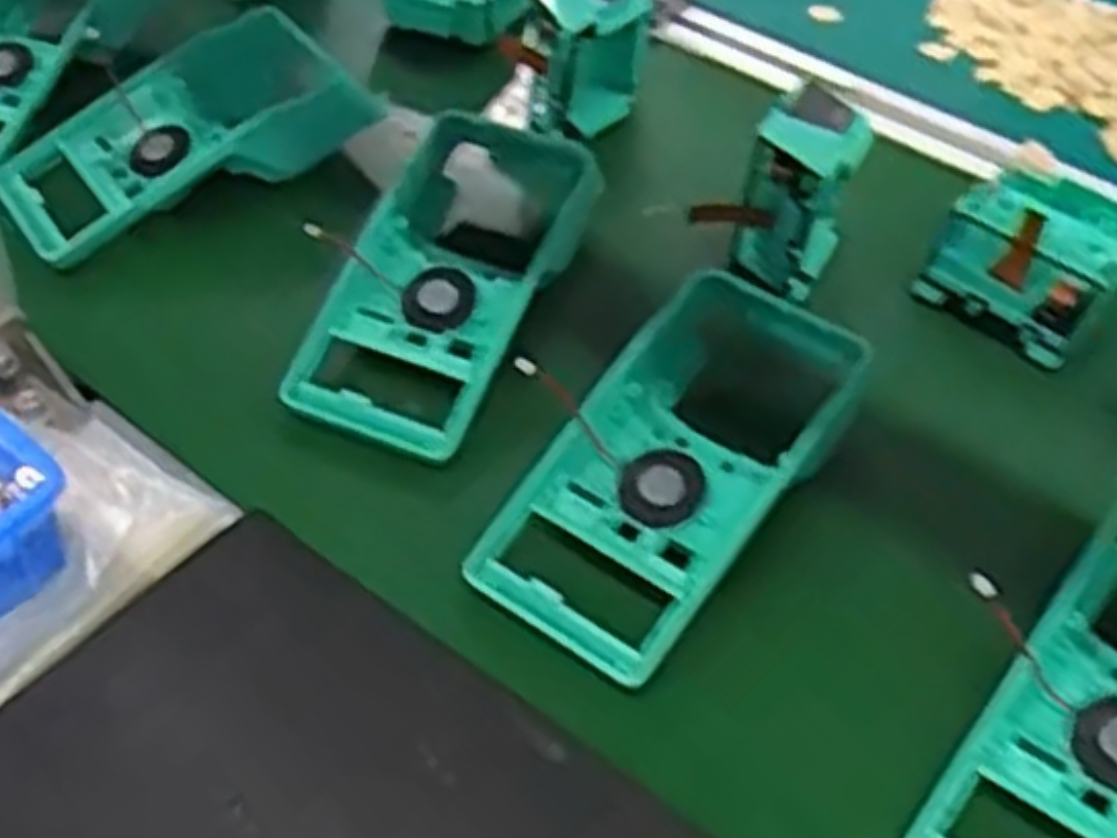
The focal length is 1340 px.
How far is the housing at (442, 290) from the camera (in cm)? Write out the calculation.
Edge pixels: (533, 131), (352, 437)
True size: about 16.3 cm
Size in the image = sqrt((533 - 352)^2 + (437 - 131)^2) = 356 px
Distance = focal length * true size / size in the image = 1340 * 16.3 / 356 = 61.4 cm
